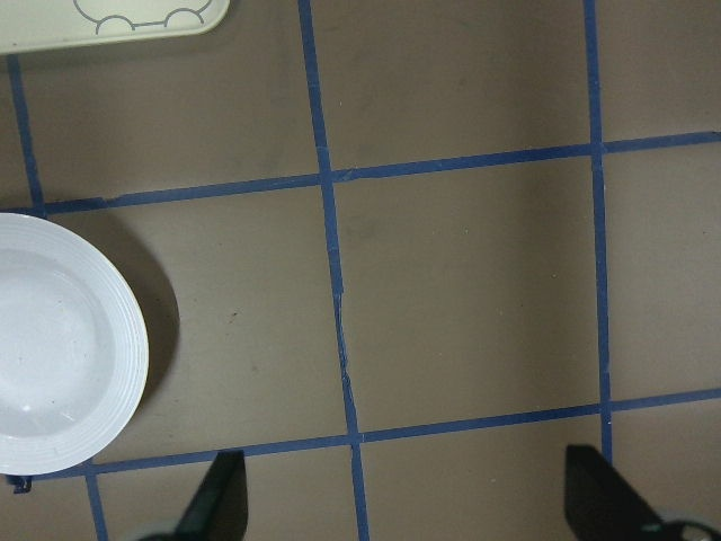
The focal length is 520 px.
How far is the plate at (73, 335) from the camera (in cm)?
44.6
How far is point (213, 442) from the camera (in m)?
0.48
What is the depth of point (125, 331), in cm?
43.4
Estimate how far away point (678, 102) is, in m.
0.46
